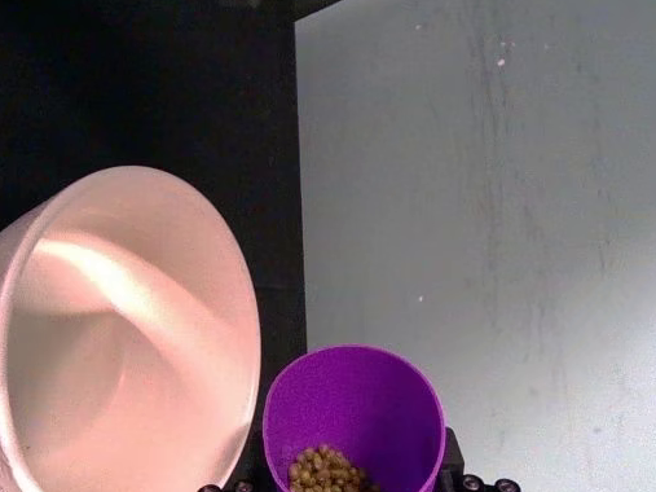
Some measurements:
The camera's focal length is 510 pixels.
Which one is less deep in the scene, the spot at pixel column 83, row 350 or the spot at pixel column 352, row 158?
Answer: The spot at pixel column 83, row 350 and the spot at pixel column 352, row 158 differ in depth, and the closer of them is the spot at pixel column 83, row 350.
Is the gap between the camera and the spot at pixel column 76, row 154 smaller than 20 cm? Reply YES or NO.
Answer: NO
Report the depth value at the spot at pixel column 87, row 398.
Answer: In camera coordinates, the spot at pixel column 87, row 398 has a depth of 22.8 cm.
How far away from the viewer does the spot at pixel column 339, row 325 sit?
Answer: The distance between the lens and the spot at pixel column 339, row 325 is 77.1 cm.
